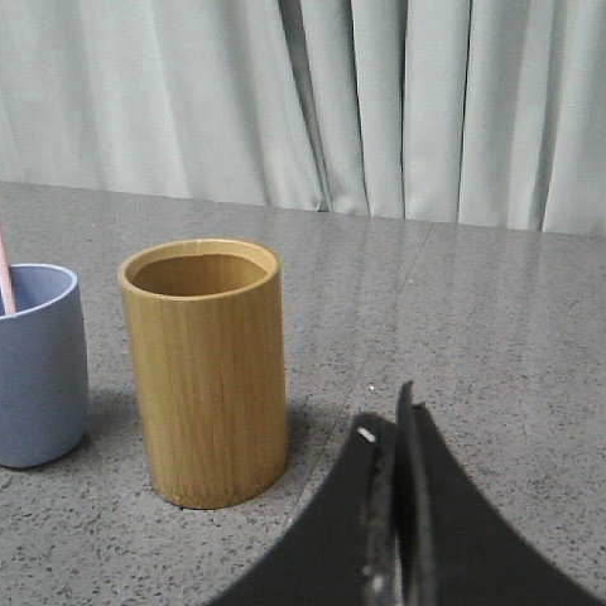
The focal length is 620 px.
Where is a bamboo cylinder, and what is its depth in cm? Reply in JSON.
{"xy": [206, 369], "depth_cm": 30.9}
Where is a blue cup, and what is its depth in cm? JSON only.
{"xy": [28, 361], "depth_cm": 34.1}
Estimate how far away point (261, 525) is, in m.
0.336
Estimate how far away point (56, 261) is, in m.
0.670
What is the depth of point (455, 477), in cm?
8.8
